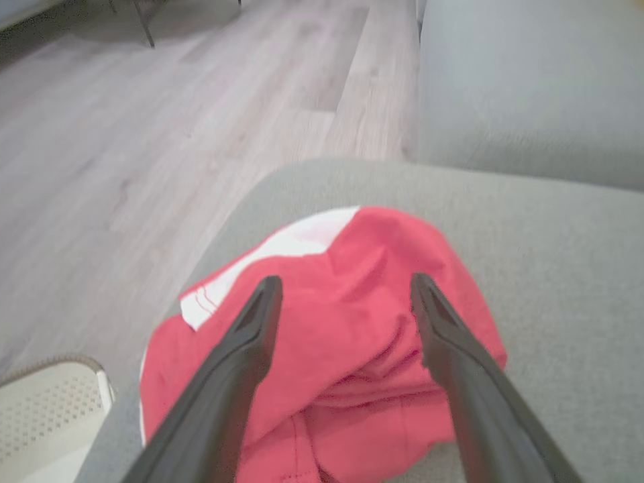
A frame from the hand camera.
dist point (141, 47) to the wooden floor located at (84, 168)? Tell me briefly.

Looks like 90.0 centimetres.

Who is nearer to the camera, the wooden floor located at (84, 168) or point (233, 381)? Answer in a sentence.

Point (233, 381) is nearer the lens.

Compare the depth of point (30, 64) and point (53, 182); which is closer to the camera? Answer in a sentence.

Point (53, 182) is closer.

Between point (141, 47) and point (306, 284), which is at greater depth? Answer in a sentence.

It would be point (141, 47).

